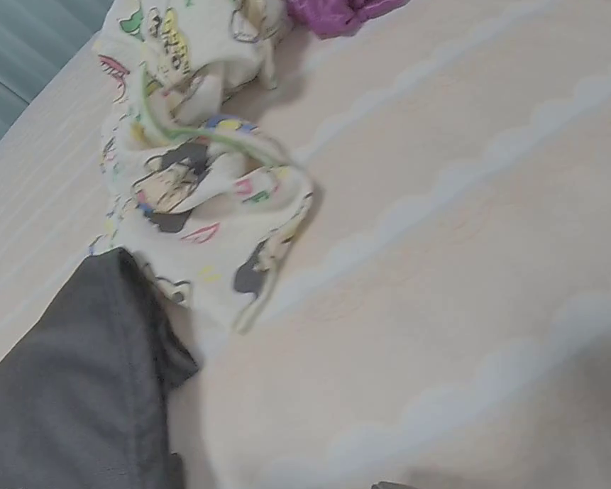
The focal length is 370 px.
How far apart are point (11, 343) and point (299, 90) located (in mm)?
329

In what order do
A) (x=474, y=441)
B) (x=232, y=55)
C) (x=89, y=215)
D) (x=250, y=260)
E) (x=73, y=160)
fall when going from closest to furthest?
(x=474, y=441), (x=250, y=260), (x=232, y=55), (x=89, y=215), (x=73, y=160)

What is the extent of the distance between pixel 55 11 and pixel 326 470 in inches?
65.86

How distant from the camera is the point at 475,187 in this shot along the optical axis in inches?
6.18

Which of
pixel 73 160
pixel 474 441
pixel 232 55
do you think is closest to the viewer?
pixel 474 441

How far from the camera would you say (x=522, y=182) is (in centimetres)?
14.9

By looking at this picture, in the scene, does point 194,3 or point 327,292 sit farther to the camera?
point 194,3

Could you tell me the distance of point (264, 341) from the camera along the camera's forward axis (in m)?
0.16

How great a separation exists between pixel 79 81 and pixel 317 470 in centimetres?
86.9

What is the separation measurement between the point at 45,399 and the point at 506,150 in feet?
0.86

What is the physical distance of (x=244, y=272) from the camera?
0.17 meters

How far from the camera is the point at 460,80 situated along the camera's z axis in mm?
193

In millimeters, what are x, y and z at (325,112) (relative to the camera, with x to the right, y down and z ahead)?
(14, -79, 226)

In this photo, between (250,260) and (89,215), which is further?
(89,215)

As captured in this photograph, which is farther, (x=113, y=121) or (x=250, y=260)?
(x=113, y=121)

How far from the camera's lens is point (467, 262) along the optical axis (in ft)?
0.46

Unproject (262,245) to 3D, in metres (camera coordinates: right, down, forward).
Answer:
(-0.020, 0.000, 0.174)

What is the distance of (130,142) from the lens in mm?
186

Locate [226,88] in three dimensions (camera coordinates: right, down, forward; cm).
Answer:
(-4.7, -10.4, 23.5)

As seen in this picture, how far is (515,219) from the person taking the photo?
142 millimetres

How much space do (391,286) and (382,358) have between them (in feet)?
0.10

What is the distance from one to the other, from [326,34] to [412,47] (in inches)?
2.83

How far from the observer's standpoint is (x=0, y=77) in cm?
113.1
